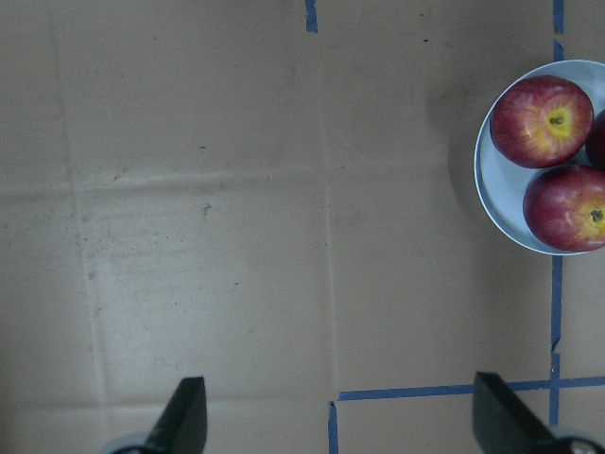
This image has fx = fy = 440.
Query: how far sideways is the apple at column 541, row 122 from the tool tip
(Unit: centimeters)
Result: 17.9 centimeters right
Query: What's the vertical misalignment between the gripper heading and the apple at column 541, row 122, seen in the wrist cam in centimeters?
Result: 12.3 centimeters up
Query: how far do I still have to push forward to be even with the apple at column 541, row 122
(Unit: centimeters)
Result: approx. 21.2 centimeters
